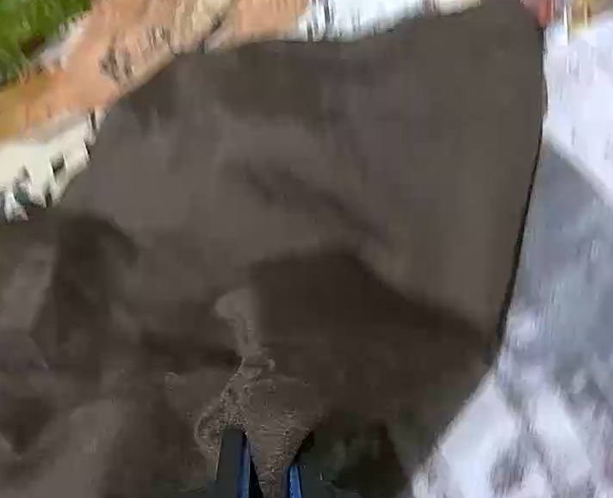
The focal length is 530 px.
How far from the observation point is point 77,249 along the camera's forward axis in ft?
0.81

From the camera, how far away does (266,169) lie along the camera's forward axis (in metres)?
0.24

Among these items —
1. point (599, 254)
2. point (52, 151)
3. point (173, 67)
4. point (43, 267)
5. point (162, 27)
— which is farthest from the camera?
point (162, 27)

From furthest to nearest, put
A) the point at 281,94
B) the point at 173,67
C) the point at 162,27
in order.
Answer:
1. the point at 162,27
2. the point at 173,67
3. the point at 281,94

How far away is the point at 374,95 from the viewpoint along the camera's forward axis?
0.25 meters

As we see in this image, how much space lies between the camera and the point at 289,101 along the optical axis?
26.7 centimetres

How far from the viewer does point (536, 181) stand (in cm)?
19.7

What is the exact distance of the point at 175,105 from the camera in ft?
0.98

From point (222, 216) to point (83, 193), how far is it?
0.335ft

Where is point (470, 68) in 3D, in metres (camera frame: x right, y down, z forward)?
(0.081, -0.090, 0.245)

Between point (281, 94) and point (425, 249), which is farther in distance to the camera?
point (281, 94)

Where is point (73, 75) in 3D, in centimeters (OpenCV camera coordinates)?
(-30.5, -24.4, 64.5)

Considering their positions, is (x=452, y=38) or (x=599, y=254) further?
(x=452, y=38)

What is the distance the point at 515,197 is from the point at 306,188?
87 millimetres

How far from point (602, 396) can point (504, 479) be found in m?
0.04

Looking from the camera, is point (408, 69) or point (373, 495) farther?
point (408, 69)

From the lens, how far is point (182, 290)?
0.22 meters

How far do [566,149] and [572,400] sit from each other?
0.331 feet

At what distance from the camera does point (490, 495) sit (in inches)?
5.51

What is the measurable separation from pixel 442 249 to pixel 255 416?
0.346ft

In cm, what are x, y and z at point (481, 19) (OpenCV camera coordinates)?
(9.7, -12.9, 26.5)

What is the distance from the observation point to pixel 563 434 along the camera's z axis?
14.4cm

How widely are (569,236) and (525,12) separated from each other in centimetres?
15.2
